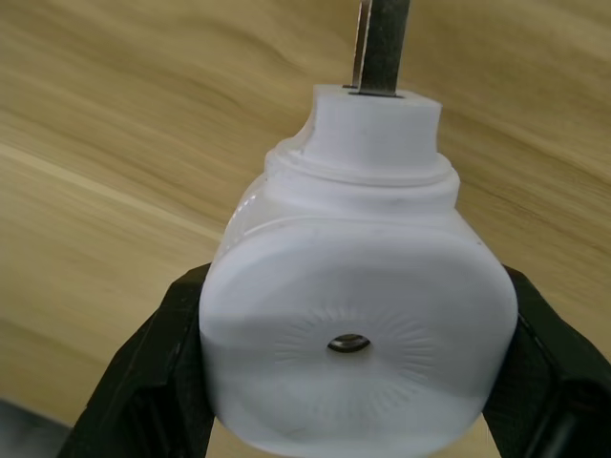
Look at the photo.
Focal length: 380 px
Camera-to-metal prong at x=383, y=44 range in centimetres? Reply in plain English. I'd estimate 6.4 centimetres.
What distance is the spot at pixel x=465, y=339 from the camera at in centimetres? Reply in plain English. Roughly 6.6 centimetres.
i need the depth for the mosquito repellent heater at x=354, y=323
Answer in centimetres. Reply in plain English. I'd say 6.5 centimetres.
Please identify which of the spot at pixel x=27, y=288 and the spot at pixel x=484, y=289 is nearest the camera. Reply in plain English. Looks like the spot at pixel x=484, y=289.
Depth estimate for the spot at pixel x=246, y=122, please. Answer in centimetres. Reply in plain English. Around 13.4 centimetres.
